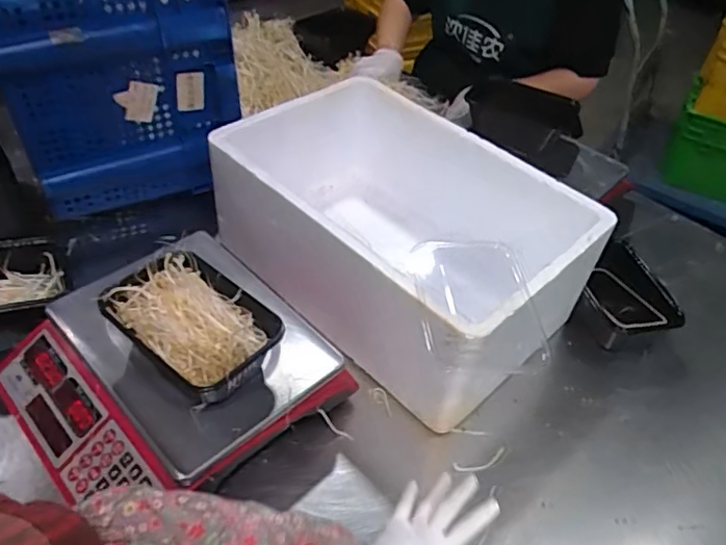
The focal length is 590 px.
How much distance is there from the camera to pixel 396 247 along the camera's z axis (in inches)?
40.12

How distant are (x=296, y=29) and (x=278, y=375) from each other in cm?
85.8

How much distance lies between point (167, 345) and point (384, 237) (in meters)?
0.504

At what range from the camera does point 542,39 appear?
4.072ft

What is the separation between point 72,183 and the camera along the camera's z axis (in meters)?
0.894

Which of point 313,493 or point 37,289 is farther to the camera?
point 37,289

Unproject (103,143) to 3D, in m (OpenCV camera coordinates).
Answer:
(-0.387, -0.193, 0.880)

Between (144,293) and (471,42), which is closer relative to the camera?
(144,293)

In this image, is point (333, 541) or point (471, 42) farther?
point (471, 42)

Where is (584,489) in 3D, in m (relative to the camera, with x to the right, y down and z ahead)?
(0.263, 0.258, 0.702)

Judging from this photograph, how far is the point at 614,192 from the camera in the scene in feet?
3.256

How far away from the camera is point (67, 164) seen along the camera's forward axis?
0.872 meters

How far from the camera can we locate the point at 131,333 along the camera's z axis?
0.622 m

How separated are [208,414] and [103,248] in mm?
456

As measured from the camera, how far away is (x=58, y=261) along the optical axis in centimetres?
79.8

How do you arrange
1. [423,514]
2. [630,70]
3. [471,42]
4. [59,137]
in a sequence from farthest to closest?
[630,70], [471,42], [59,137], [423,514]

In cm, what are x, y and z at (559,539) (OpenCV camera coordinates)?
(21.9, 29.8, 65.9)

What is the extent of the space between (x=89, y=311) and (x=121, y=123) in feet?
1.052

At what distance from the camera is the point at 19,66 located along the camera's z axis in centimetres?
74.6

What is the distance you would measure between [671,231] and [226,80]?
808mm

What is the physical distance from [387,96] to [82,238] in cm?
53.6

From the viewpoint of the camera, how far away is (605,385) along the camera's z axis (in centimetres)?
81.1

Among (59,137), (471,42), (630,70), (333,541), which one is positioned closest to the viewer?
(333,541)
